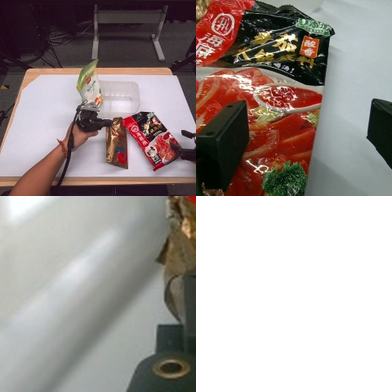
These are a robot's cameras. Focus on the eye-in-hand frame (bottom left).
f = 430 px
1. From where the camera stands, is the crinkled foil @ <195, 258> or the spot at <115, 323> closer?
The crinkled foil @ <195, 258>
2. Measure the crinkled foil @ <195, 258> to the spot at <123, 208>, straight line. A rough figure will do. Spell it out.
Eight centimetres
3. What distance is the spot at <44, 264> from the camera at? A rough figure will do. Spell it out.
Seventeen centimetres
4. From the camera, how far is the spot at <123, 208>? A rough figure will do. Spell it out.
Twenty centimetres
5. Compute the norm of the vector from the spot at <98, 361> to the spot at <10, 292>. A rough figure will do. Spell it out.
Four centimetres
